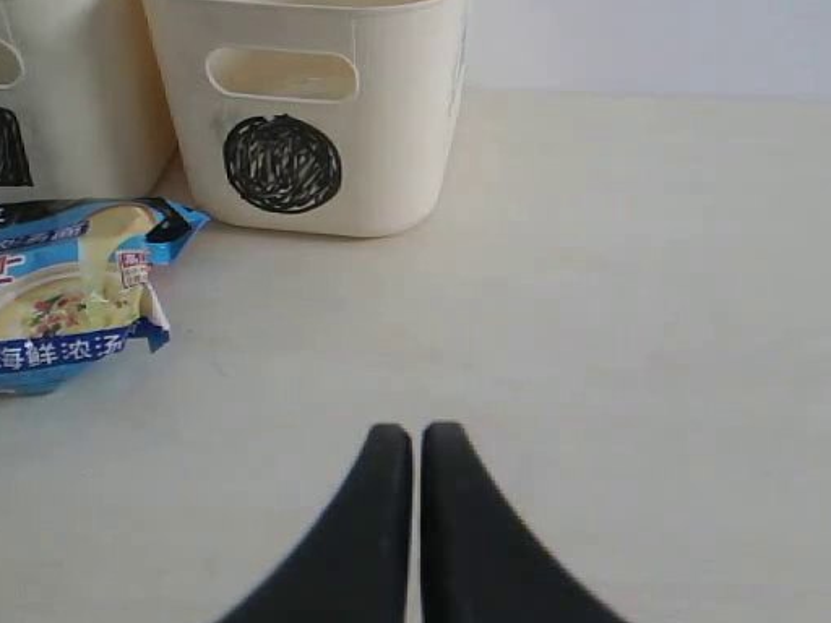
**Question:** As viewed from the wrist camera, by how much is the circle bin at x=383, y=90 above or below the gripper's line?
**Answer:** Just 0.013m up.

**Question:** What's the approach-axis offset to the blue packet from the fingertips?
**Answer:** 0.223m forward.

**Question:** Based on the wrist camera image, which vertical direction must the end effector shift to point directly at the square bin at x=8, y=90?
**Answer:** Up, in its own frame.

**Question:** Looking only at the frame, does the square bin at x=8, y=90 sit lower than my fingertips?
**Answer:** No.

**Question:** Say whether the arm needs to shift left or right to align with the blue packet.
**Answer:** Easy: left.

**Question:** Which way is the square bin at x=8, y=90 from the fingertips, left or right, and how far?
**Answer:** It comes to 0.212m left.

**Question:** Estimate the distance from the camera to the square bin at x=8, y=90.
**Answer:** It's roughly 0.416m from the lens.

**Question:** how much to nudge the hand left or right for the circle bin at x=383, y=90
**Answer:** From here, 0.019m left.

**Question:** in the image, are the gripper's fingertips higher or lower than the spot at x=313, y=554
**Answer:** In the image, the gripper's fingertips appear higher than the spot at x=313, y=554.

